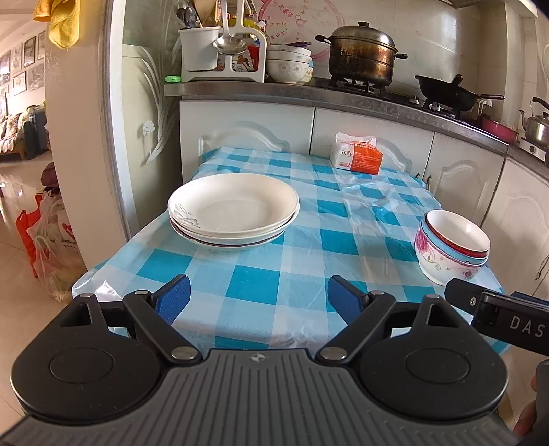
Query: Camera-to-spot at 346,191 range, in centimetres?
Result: Its depth is about 53.2 centimeters.
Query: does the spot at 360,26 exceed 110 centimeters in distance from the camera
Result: no
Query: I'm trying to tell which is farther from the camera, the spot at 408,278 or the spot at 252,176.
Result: The spot at 252,176, I'd say.
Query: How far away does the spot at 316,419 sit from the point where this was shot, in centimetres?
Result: The spot at 316,419 sits about 3.8 centimeters away.
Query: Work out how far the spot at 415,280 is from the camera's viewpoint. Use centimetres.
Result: The camera is 30.1 centimeters from the spot at 415,280.
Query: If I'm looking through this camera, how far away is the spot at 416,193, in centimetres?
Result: That's 57.3 centimeters.
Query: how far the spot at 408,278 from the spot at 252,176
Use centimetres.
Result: Around 28.9 centimeters.
